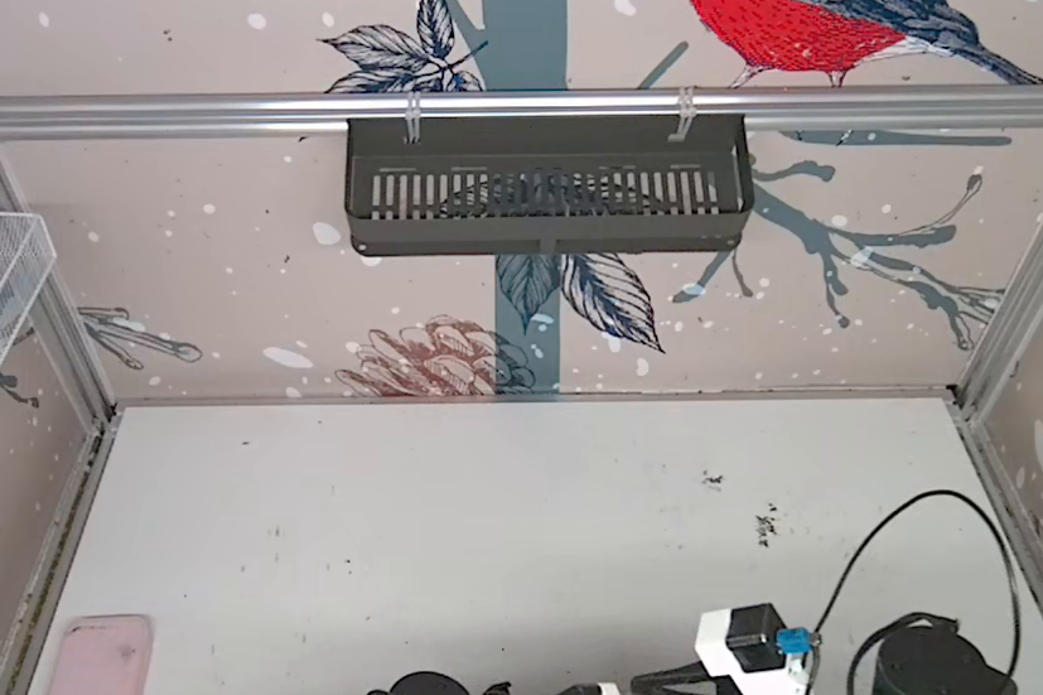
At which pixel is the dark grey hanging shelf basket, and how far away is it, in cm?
(414, 184), 97.3 cm
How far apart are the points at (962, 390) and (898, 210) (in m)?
0.318
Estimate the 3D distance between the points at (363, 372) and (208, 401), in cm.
22.7
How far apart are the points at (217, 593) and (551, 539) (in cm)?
39.9
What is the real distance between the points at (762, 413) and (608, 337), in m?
0.246
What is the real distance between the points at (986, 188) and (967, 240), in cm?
6.5
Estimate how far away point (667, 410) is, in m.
1.282
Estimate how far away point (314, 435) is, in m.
1.231
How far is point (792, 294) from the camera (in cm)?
117.5
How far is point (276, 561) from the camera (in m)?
1.090
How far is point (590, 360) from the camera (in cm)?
125.5
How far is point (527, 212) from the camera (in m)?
1.093
